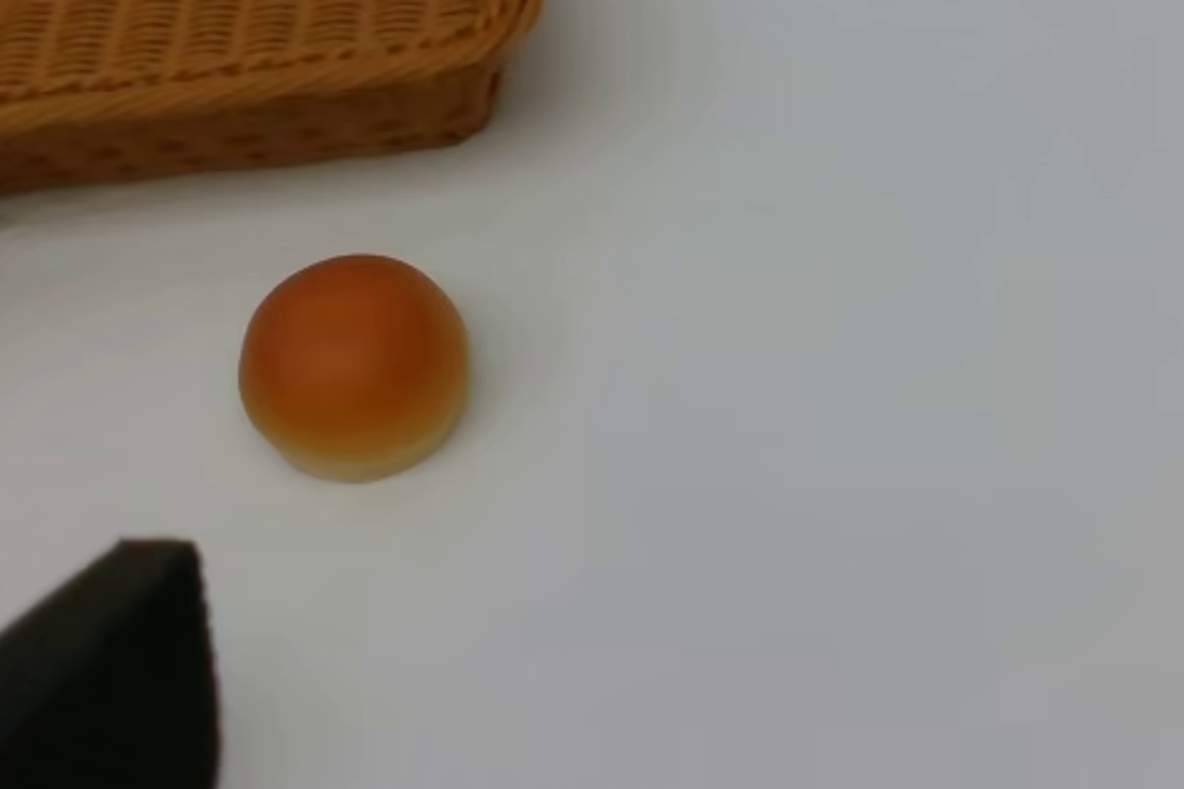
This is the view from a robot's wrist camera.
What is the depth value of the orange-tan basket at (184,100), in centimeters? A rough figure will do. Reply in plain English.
Measured from the camera, the orange-tan basket at (184,100) is 48 centimeters away.
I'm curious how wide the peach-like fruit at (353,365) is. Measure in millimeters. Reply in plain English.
A gripper closing on the peach-like fruit at (353,365) needs an opening of about 66 millimeters.
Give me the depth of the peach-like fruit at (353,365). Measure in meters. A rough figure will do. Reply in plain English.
The camera sees the peach-like fruit at (353,365) at a depth of 0.42 meters.
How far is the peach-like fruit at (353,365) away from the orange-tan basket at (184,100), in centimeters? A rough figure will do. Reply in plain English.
Straight-line distance, the peach-like fruit at (353,365) to the orange-tan basket at (184,100): 12 centimeters.
